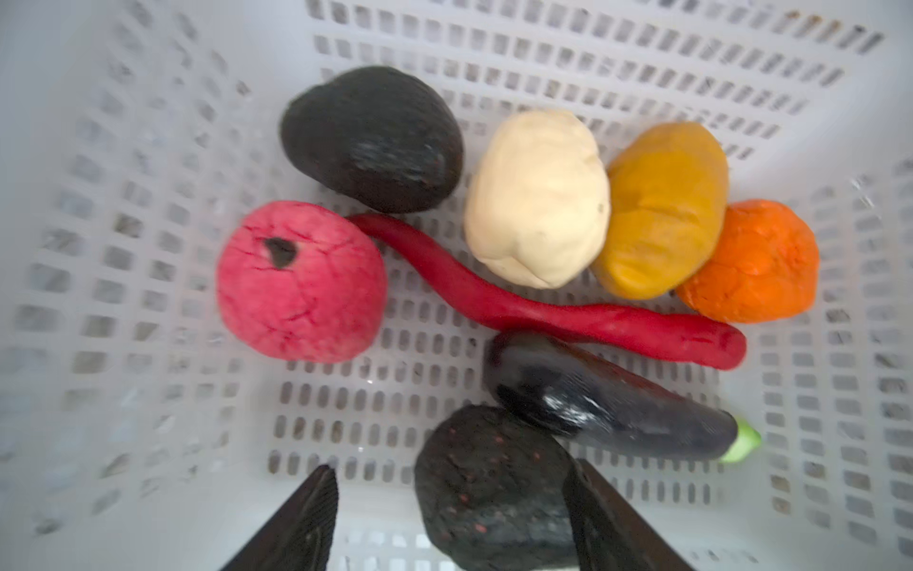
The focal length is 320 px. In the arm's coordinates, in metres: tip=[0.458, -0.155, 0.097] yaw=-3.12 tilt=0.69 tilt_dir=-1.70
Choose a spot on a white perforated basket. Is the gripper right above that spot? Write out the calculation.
White perforated basket: pixel (140, 92)
Where the gripper would land: (436, 451)
Offset right in the image ≈ -0.093 m
Offset up in the image ≈ 0.107 m
Image right, in the arm's axes = (cos(yaw), sin(yaw)) = (cos(-3.12), sin(-3.12)) = (-1.000, -0.022)
Image up, in the arm's axes = (-sin(yaw), cos(yaw)) = (0.022, -1.000)
Move = offset right × image right + offset up × image up = -0.093 × (-1.000, -0.022) + 0.107 × (0.022, -1.000) = (0.095, -0.105) m
New position = tip + move = (0.458, -0.155) + (0.095, -0.105) = (0.553, -0.260) m
Length of the move = √(0.095² + (-0.105)²) = 0.142 m
Lined up (within 0.02 m)? 0.142 ≥ 0.02, so no
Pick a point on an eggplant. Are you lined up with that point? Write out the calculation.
Eggplant: pixel (575, 395)
Where the gripper would land: (436, 451)
Offset right in the image ≈ 0.061 m
Offset up in the image ≈ 0.021 m
Image right, in the arm's axes = (cos(yaw), sin(yaw)) = (cos(-3.12), sin(-3.12)) = (-1.000, -0.022)
Image up, in the arm's axes = (-sin(yaw), cos(yaw)) = (0.022, -1.000)
Move = offset right × image right + offset up × image up = 0.061 × (-1.000, -0.022) + 0.021 × (0.022, -1.000) = (-0.061, -0.022) m
New position = tip + move = (0.458, -0.155) + (-0.061, -0.022) = (0.397, -0.177) m
Length of the move = √((-0.061)² + (-0.022)²) = 0.065 m
Lined up (within 0.02 m)? 0.065 ≥ 0.02, so no
